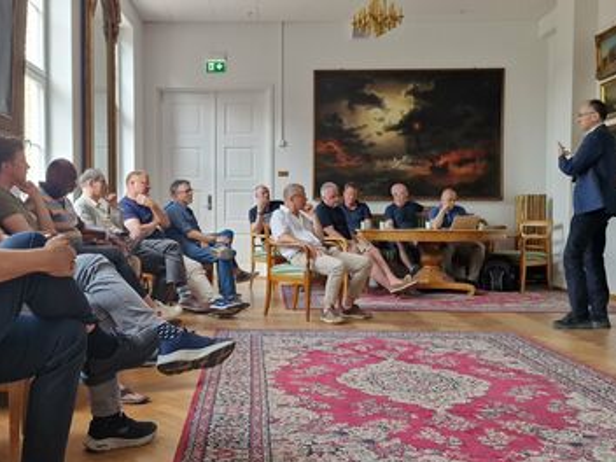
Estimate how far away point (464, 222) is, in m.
7.38
